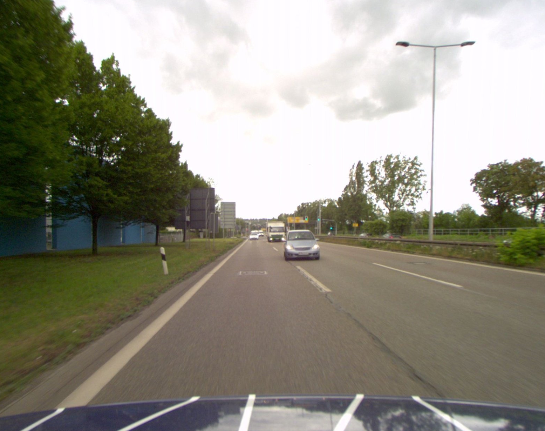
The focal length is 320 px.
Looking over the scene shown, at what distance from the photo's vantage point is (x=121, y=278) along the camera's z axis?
10.7m

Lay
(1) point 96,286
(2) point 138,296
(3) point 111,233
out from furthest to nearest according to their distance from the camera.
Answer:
(3) point 111,233, (1) point 96,286, (2) point 138,296

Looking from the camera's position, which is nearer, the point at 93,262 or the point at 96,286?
the point at 96,286

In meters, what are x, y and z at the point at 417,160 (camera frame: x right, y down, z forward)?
(32.47, -12.33, 75.79)

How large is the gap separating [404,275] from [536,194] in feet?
132

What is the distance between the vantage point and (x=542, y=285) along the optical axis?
869 centimetres

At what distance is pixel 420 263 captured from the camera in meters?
14.1

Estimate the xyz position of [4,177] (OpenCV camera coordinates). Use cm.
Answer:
(-589, -81, 667)

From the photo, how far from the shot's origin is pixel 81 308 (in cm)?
649

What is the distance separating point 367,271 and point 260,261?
6748 millimetres

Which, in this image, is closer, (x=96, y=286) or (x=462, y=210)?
(x=96, y=286)

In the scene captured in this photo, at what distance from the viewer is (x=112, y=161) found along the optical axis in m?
20.1

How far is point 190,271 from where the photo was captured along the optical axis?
505 inches

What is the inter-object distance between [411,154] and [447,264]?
7092 cm

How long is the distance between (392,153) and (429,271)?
69.5 metres

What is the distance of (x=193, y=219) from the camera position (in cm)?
2749

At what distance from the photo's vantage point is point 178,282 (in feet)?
33.8

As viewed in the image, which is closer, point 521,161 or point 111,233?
point 111,233

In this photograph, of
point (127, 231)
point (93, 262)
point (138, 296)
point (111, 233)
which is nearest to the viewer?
point (138, 296)

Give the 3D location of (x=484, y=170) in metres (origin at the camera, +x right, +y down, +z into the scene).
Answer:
(29.56, -6.16, 47.63)

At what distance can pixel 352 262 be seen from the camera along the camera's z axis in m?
15.6

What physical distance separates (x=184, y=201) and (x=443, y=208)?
60.4m

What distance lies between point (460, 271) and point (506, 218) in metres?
41.5
